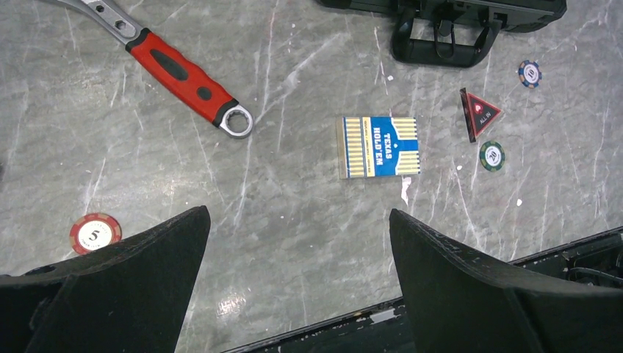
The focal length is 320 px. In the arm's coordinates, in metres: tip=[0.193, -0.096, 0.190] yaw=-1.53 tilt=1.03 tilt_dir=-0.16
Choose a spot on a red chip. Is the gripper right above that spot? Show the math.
Red chip: pixel (95, 232)
Spot straight below the gripper: (249, 213)
Error right in the image ≈ -0.137 m
Error up in the image ≈ -0.017 m
Image right, in the arm's axes = (cos(yaw), sin(yaw)) = (cos(-1.53), sin(-1.53)) = (0.041, -0.999)
Image up, in the arm's axes = (-sin(yaw), cos(yaw)) = (0.999, 0.041)
Move = error right · image right + error up · image up = -0.137 · (0.041, -0.999) + (-0.017) · (0.999, 0.041) = (-0.023, 0.136) m
Goal = tip + move = (0.193, -0.096) + (-0.023, 0.136) = (0.170, 0.040) m
Distance to move = √((-0.023)² + 0.136²) = 0.138 m
Lined up (within 0.02 m)? 0.138 ≥ 0.02, so no
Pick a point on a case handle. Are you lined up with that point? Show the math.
Case handle: pixel (444, 40)
Spot straight below the gripper: (249, 213)
Error right in the image ≈ 0.227 m
Error up in the image ≈ 0.213 m
Image right, in the arm's axes = (cos(yaw), sin(yaw)) = (cos(-1.53), sin(-1.53)) = (0.041, -0.999)
Image up, in the arm's axes = (-sin(yaw), cos(yaw)) = (0.999, 0.041)
Move = error right · image right + error up · image up = 0.227 · (0.041, -0.999) + 0.213 · (0.999, 0.041) = (0.222, -0.218) m
Goal = tip + move = (0.193, -0.096) + (0.222, -0.218) = (0.415, -0.314) m
Distance to move = √(0.222² + (-0.218)²) = 0.311 m
Lined up (within 0.02 m)? 0.311 ≥ 0.02, so no
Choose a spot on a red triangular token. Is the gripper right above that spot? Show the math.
Red triangular token: pixel (479, 112)
Spot straight below the gripper: (249, 213)
Error right in the image ≈ 0.286 m
Error up in the image ≈ 0.130 m
Image right, in the arm's axes = (cos(yaw), sin(yaw)) = (cos(-1.53), sin(-1.53)) = (0.041, -0.999)
Image up, in the arm's axes = (-sin(yaw), cos(yaw)) = (0.999, 0.041)
Move = error right · image right + error up · image up = 0.286 · (0.041, -0.999) + 0.130 · (0.999, 0.041) = (0.142, -0.280) m
Goal = tip + move = (0.193, -0.096) + (0.142, -0.280) = (0.335, -0.376) m
Distance to move = √(0.142² + (-0.280)²) = 0.314 m
Lined up (within 0.02 m)? 0.314 ≥ 0.02, so no
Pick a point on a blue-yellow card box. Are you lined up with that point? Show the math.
Blue-yellow card box: pixel (380, 146)
Spot straight below the gripper: (249, 213)
Error right in the image ≈ 0.135 m
Error up in the image ≈ 0.074 m
Image right, in the arm's axes = (cos(yaw), sin(yaw)) = (cos(-1.53), sin(-1.53)) = (0.041, -0.999)
Image up, in the arm's axes = (-sin(yaw), cos(yaw)) = (0.999, 0.041)
Move = error right · image right + error up · image up = 0.135 · (0.041, -0.999) + 0.074 · (0.999, 0.041) = (0.079, -0.132) m
Goal = tip + move = (0.193, -0.096) + (0.079, -0.132) = (0.272, -0.228) m
Distance to move = √(0.079² + (-0.132)²) = 0.154 m
Lined up (within 0.02 m)? 0.154 ≥ 0.02, so no
